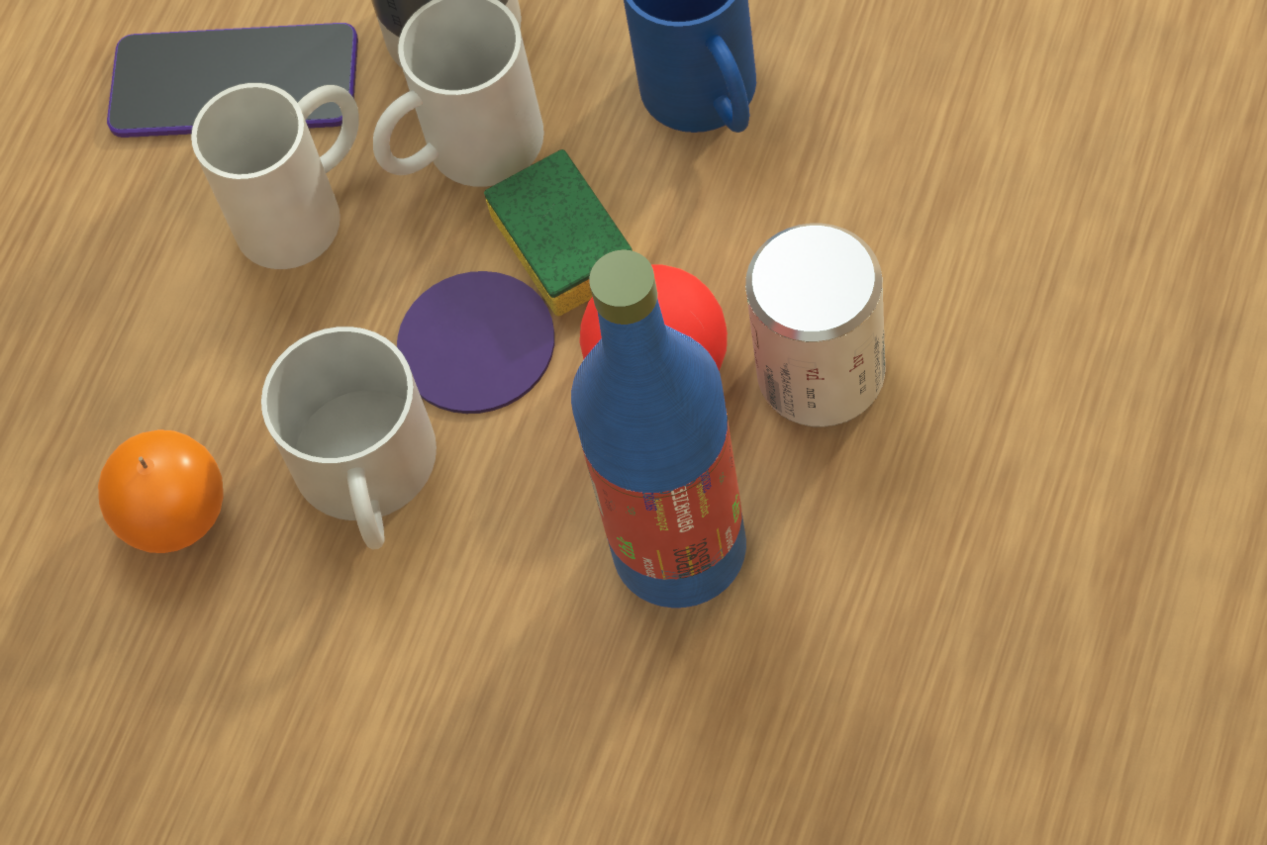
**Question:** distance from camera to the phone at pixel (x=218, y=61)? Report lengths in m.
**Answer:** 1.63

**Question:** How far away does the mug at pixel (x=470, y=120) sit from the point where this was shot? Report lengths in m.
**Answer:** 1.51

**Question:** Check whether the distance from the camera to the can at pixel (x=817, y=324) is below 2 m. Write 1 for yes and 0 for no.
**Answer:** 1

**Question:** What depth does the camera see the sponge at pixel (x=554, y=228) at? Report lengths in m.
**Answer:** 1.52

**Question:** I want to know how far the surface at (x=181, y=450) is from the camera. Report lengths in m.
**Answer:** 1.44

